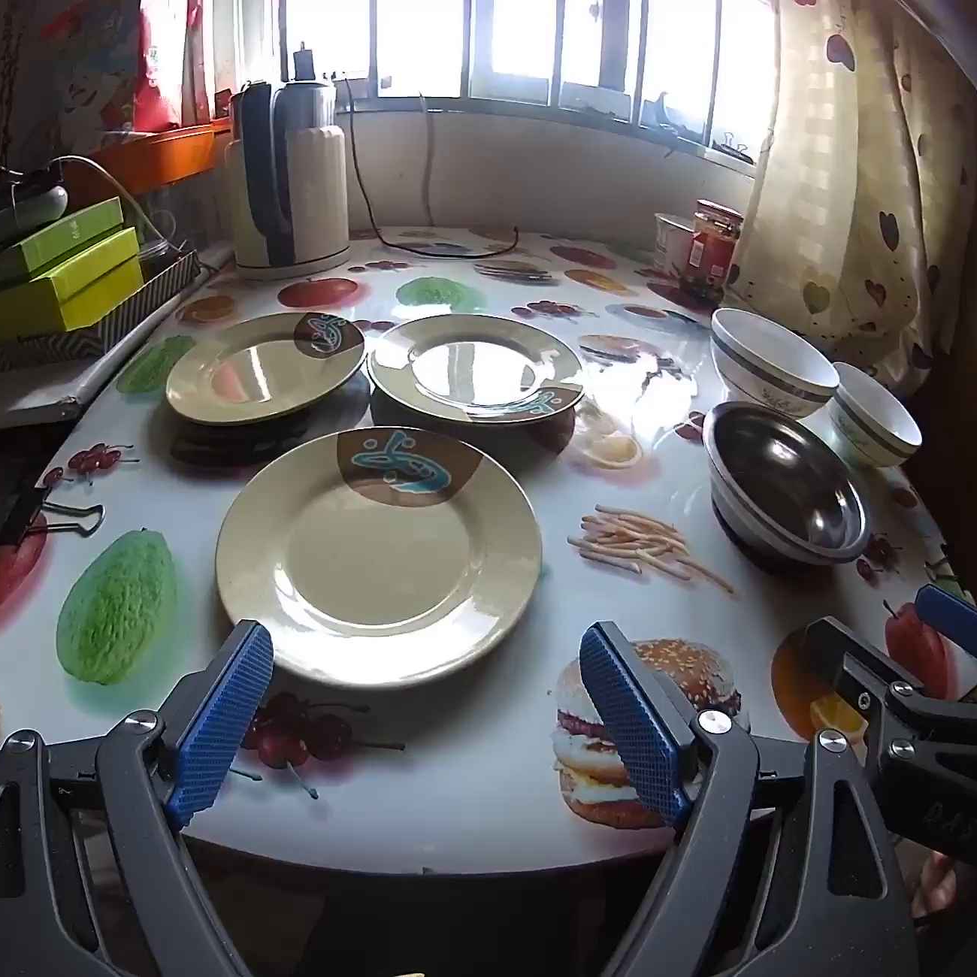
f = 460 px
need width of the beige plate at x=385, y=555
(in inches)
About 5.8 inches
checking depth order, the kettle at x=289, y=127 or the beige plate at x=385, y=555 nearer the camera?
The beige plate
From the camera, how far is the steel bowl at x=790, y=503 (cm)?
About 23.2 centimeters
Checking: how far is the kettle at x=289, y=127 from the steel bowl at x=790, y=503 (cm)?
About 56.0 centimeters
